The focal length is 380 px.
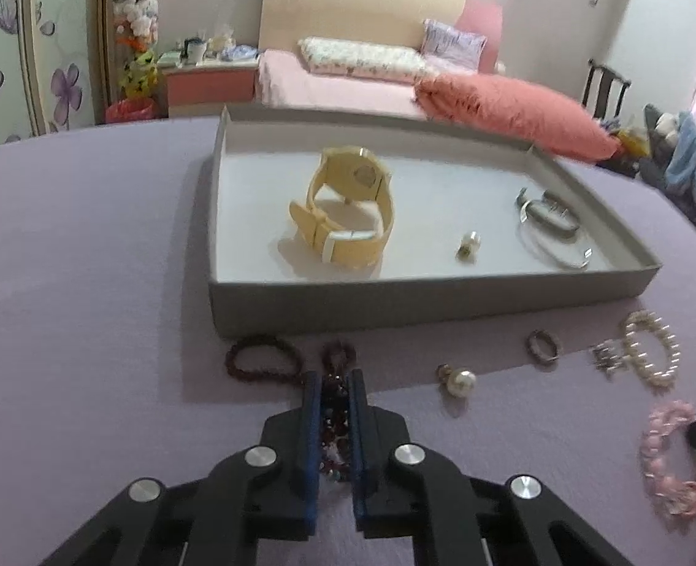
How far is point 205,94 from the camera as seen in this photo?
158.3cm

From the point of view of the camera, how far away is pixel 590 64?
1.821m

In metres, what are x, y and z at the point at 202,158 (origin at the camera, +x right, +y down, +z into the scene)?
(-0.115, -0.100, 0.274)

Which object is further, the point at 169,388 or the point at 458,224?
the point at 458,224

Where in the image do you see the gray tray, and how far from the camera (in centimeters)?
(396, 300), 16.6 centimeters

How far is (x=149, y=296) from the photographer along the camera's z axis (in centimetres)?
17.1

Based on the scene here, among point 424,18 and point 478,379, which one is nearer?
point 478,379

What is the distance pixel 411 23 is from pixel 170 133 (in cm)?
208.2

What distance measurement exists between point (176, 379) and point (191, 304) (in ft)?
0.140

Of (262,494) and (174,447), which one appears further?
(174,447)

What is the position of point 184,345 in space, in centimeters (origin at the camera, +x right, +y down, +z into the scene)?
(-7.3, 2.8, 15.5)

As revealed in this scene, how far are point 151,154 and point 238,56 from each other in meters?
1.695

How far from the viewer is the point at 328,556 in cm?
10.5

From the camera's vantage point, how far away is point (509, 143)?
14.19 inches

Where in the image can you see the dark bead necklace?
(334, 418)

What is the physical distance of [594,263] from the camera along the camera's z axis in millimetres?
270

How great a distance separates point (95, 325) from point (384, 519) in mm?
159

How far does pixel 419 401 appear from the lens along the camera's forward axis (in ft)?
0.515

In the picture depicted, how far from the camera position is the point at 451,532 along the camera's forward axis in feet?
0.168
